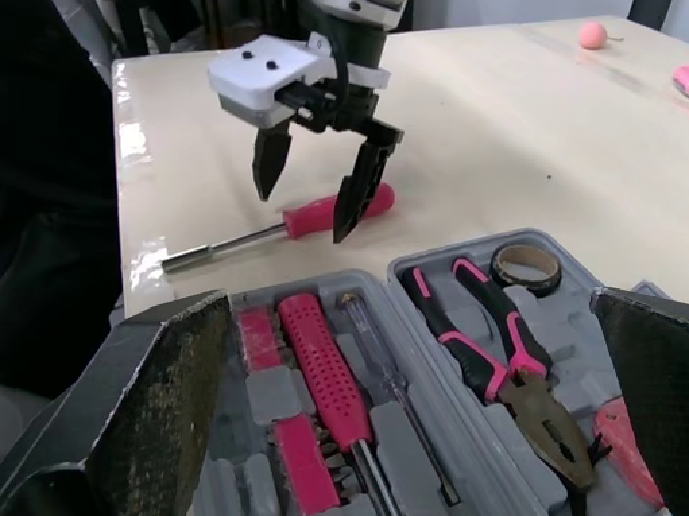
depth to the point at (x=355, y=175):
13.8 inches.
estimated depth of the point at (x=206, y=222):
15.6 inches.
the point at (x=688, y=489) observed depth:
2.8 inches.
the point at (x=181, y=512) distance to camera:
2.9 inches.
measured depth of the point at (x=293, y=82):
11.0 inches.
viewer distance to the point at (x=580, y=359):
11.0 inches.
